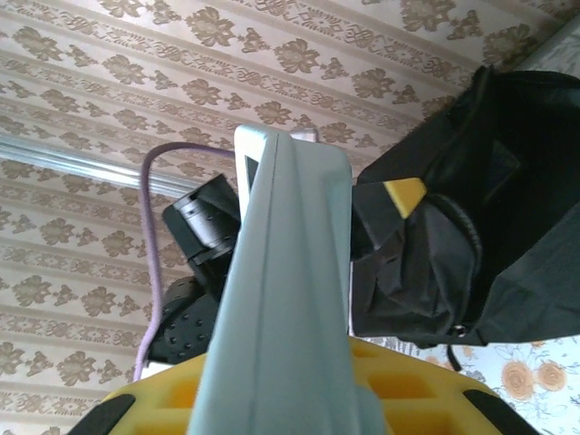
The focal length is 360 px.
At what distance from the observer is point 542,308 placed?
32.6cm

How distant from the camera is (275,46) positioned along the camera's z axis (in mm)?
544

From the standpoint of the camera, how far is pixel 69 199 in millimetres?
860

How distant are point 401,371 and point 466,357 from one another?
1.583 feet

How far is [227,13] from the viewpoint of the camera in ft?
1.646

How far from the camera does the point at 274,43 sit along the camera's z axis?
541 mm

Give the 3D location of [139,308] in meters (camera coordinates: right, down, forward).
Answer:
(-0.358, 0.213, 0.820)

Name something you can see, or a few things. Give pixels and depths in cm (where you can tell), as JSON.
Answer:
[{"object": "bag", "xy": [471, 236], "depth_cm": 33.2}, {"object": "calculator", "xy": [290, 300]}]

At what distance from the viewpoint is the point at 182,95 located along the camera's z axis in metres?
0.661

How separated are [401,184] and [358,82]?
349 millimetres

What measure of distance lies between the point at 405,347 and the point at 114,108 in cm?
71.7

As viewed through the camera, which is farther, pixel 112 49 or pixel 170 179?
pixel 170 179

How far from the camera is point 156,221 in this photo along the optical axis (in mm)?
910

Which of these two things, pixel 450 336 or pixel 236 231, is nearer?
pixel 236 231

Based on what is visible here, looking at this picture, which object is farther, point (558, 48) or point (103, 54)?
point (103, 54)

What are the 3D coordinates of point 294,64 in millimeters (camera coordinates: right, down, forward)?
(2, -247, 572)

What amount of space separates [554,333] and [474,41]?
15.63 inches

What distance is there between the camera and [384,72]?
1.857 ft
